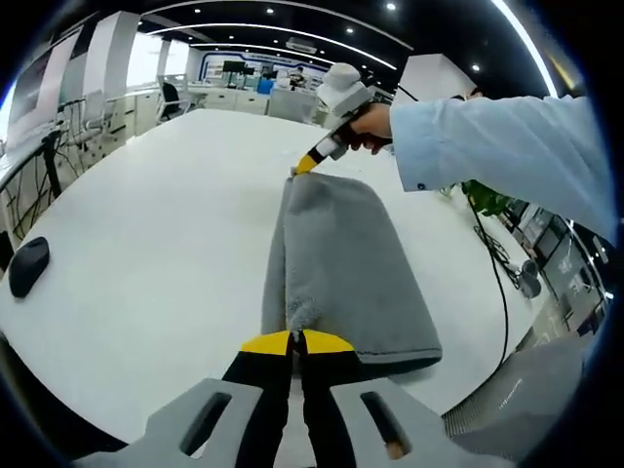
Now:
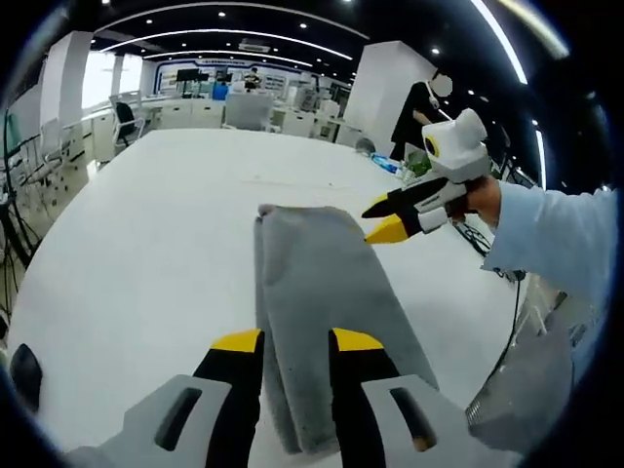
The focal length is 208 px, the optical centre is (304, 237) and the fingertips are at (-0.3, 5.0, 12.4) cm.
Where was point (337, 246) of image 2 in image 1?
[359, 216]
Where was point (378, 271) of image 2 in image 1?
[397, 248]
